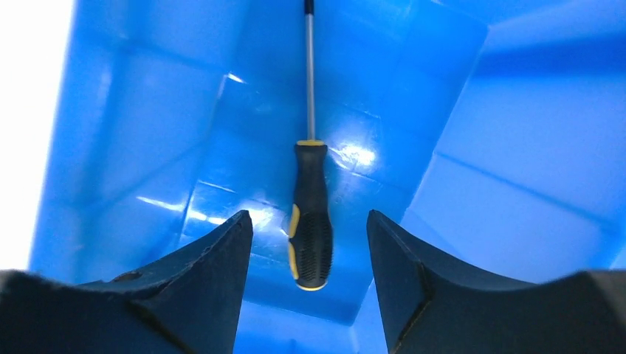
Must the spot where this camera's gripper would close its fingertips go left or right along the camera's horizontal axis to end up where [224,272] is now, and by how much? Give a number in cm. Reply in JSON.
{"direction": "left", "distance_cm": 2.7}

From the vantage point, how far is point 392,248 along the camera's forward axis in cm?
10.4

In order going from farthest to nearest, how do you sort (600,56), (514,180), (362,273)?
1. (362,273)
2. (514,180)
3. (600,56)

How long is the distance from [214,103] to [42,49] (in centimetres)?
8.8

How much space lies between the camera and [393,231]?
0.368 feet

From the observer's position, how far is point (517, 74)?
0.478 ft

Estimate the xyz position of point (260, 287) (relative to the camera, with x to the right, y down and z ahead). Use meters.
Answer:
(-0.034, 0.069, 0.204)

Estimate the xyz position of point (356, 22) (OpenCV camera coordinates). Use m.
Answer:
(0.023, -0.083, 0.167)

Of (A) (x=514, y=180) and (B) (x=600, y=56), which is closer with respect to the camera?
(B) (x=600, y=56)

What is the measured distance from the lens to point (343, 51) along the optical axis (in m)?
0.170

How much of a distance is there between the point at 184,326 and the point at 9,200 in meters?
0.178

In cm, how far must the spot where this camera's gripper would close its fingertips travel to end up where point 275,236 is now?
5.5

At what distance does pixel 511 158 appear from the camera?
0.135 m

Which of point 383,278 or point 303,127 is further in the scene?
point 303,127

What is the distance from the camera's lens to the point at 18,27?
6.08 inches

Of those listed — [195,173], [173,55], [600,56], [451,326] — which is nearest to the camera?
[451,326]

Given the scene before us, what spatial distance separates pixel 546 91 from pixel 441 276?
0.342ft

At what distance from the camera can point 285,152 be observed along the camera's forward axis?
0.597 ft

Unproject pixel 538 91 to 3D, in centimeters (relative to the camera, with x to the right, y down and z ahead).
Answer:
(9.4, -3.7, 13.2)

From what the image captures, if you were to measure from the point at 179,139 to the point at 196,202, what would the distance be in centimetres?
3.8

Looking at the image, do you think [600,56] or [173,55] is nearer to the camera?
[600,56]

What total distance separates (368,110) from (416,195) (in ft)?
0.201

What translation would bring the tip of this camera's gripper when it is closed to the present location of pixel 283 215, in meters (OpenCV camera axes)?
(-0.017, 0.004, 0.044)

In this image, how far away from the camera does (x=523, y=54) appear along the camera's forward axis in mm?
145

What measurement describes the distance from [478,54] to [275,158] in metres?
0.128

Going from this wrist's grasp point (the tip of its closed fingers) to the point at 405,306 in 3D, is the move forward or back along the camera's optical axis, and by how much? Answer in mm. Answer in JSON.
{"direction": "back", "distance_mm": 61}

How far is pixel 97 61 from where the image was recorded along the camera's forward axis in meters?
0.154
